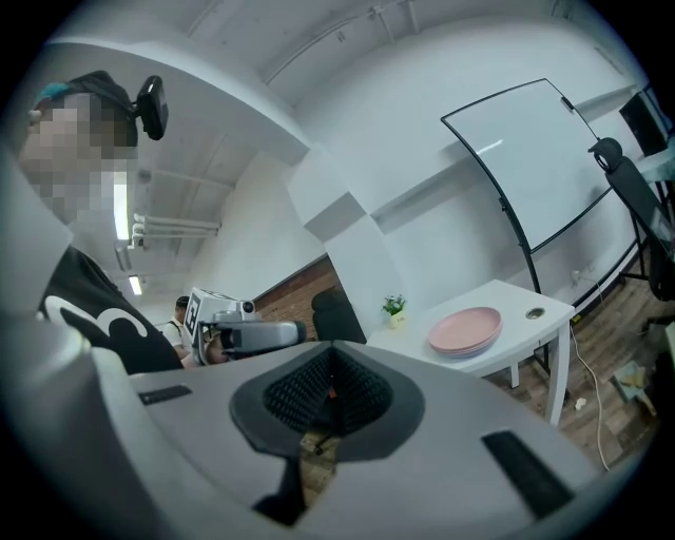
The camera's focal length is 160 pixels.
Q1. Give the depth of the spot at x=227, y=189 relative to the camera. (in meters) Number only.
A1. 2.048

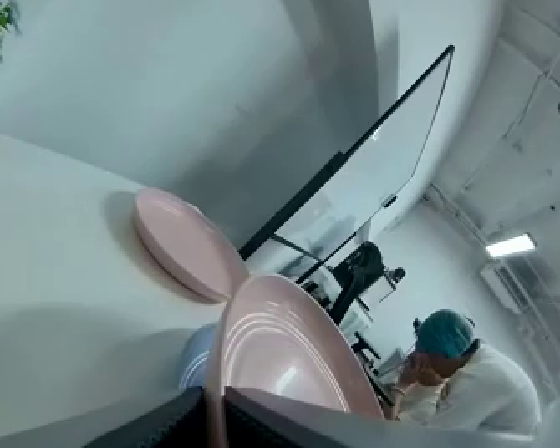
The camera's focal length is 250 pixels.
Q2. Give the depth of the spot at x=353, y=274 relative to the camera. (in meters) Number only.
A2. 1.358

